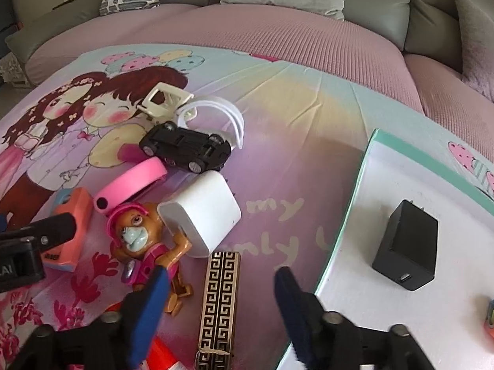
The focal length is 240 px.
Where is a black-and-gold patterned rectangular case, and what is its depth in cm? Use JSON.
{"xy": [217, 310], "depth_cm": 13.3}
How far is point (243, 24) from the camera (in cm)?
43.9
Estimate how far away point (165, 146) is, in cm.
18.1
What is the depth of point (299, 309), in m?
0.08
